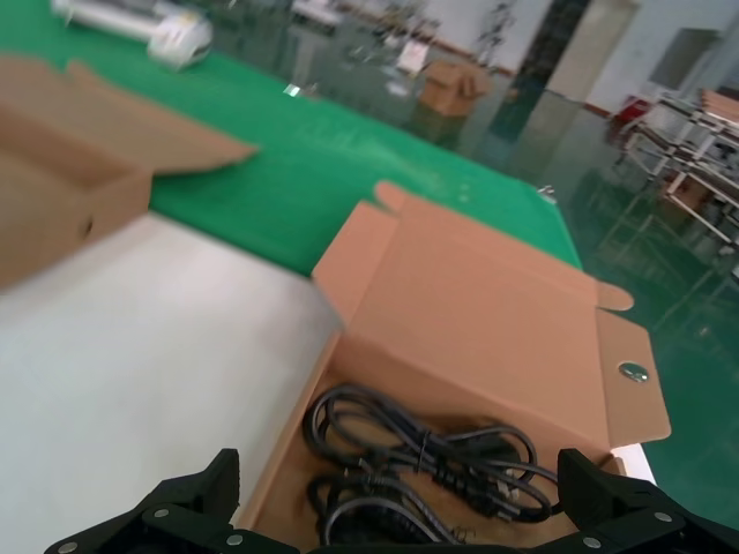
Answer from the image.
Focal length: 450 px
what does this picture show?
it's a tilted, slightly blurry view of open cardboard boxes on a table, one of them holding black cables, in a room with a green floor.
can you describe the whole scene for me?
an open cardboard box with coiled black cables inside sits on a table that's partly white and partly green, with another open box to the left. black gripper fingers show at the bottom edge. behind the table there's a shiny green floor with a cardboard box and some metal racks on it.
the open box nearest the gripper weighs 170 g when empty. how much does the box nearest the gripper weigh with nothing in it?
it weighs 170 g when empty.
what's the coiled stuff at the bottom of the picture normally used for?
carrying power or signals
Can you estimate how far the point at <366, 83> is from the plain-lidded box at <485, 311> in cm?
487.7 cm
How far from the camera would you say the point at <370, 334> is in cm?
35.4 cm
How much distance lies between the point at <370, 334> and the point at <605, 238>, point to point in cm?
372.1 cm
Which is closer to where the photo was taken from, the point at <129, 326> or the plain-lidded box at <485, 311>?
The point at <129, 326>
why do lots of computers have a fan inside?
the fan moves air over the hot parts to keep them from overheating.
